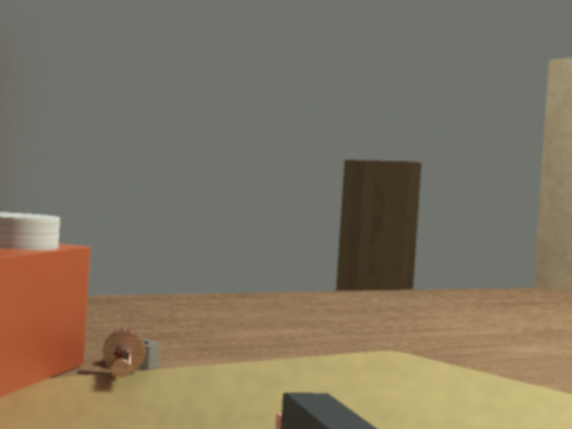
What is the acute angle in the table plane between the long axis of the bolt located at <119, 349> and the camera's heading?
8 deg
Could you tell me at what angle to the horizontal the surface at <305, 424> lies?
89 deg
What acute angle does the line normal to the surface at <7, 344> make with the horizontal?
0 deg
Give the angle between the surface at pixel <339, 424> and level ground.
1 deg
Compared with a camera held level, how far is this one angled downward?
2 deg
